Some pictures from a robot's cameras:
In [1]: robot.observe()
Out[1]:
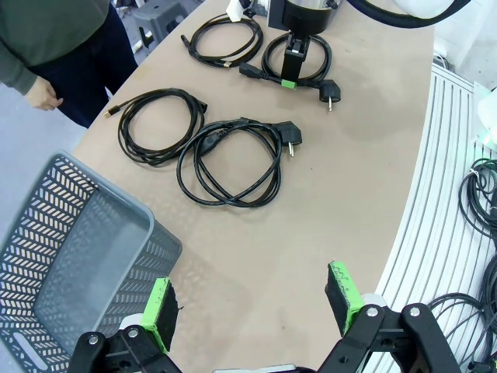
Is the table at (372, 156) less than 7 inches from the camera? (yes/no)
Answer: No
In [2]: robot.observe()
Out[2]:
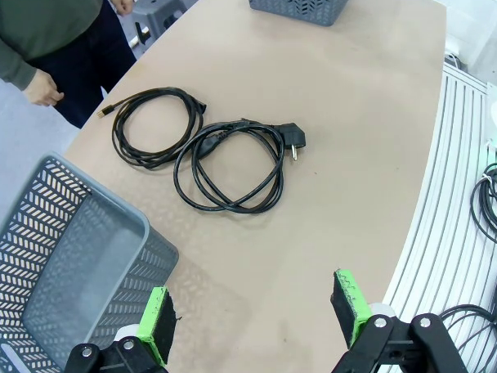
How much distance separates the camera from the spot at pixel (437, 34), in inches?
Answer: 20.8
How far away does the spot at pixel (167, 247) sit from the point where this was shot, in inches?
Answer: 13.7
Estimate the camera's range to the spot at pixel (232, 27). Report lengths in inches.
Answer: 22.7
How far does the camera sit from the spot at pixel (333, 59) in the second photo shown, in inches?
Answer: 20.2
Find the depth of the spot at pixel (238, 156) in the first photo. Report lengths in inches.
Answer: 17.6
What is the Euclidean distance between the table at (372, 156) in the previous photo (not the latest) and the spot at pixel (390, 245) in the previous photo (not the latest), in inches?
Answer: 5.8
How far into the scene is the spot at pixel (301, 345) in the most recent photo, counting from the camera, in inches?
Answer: 13.3
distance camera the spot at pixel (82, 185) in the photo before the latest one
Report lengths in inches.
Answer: 16.4
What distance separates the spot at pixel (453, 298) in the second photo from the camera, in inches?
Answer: 17.9
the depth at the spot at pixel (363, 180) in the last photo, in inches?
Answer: 16.3
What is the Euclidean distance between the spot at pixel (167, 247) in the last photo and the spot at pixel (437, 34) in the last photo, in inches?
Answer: 28.3
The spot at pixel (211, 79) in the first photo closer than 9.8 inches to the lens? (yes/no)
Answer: No
